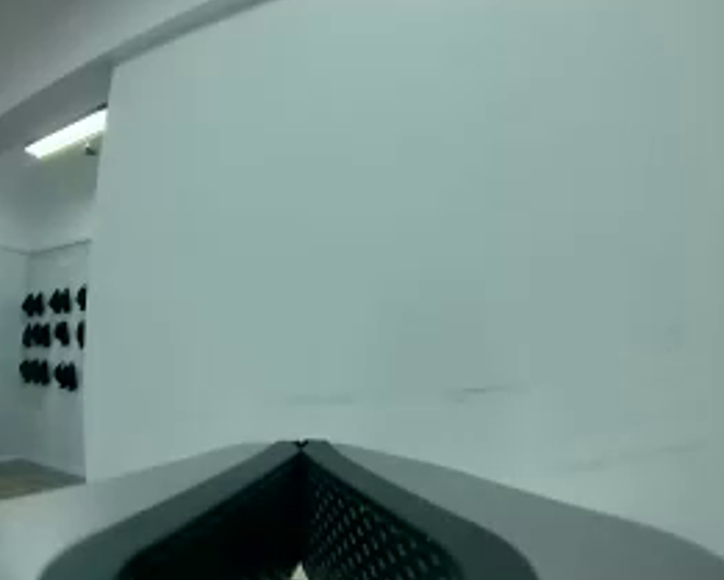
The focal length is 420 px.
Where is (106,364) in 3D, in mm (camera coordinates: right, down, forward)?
(-665, 212, 985)

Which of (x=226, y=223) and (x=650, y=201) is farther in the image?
(x=226, y=223)

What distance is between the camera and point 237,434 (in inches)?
33.69

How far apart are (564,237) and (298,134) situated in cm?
60.7

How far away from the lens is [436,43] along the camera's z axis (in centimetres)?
85.0

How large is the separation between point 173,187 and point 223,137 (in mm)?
188

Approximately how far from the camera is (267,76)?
0.967 metres

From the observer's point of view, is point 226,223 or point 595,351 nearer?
point 595,351

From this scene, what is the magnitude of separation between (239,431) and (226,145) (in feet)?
2.232

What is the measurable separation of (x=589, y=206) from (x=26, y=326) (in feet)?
15.565

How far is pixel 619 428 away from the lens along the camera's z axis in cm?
66.5

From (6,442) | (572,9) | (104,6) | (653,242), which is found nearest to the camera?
(653,242)

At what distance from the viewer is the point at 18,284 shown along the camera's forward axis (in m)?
3.557

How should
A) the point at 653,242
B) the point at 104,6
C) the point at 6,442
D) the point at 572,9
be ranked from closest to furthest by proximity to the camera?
the point at 653,242 < the point at 572,9 < the point at 104,6 < the point at 6,442

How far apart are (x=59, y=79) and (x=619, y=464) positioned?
195.0 centimetres

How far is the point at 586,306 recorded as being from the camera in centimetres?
70.8

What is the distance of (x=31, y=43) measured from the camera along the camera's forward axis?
131.9cm

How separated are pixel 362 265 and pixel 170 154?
63.5cm

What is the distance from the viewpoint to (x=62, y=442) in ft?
10.389

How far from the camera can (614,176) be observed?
28.27 inches

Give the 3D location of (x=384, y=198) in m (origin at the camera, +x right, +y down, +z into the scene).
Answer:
(0.047, -0.185, 0.837)

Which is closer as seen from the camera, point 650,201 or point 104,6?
point 650,201

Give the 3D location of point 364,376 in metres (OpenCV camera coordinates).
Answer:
(0.007, 0.164, 0.800)
